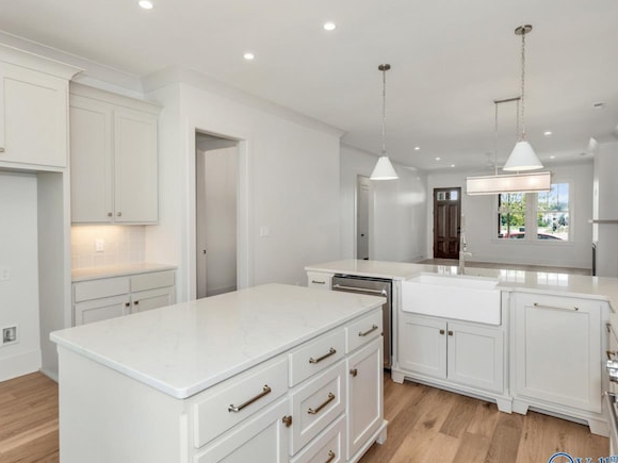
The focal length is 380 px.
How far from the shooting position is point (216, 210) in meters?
5.22

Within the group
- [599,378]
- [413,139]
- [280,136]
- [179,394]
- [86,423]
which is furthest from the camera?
[413,139]

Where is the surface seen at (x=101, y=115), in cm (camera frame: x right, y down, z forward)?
(-181, -101, 329)

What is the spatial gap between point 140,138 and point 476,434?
3622 millimetres

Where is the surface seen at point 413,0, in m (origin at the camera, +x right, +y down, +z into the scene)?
(0.68, -1.50, 2.44)

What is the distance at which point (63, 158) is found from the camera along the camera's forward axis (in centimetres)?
294

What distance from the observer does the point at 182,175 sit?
11.7ft

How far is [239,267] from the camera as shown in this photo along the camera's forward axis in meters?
4.19

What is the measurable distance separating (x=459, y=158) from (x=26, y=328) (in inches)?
330

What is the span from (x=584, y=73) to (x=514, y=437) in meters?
3.43

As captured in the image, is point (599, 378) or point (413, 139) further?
point (413, 139)

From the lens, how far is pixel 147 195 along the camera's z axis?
3638 millimetres

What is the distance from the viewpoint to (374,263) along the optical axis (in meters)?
3.75

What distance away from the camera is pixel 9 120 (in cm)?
267

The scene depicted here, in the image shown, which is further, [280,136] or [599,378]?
[280,136]

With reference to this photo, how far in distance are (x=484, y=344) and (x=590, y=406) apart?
0.67m

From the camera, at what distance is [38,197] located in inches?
129

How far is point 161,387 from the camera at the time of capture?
41.4 inches

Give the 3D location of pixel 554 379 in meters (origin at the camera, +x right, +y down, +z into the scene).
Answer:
(1.60, 0.96, 2.43)

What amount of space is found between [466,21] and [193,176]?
260 centimetres

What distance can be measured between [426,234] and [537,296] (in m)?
8.90

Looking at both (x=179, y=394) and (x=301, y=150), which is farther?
(x=301, y=150)

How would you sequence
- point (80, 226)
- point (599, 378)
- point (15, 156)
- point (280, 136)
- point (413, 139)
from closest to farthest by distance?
point (599, 378) → point (15, 156) → point (80, 226) → point (280, 136) → point (413, 139)
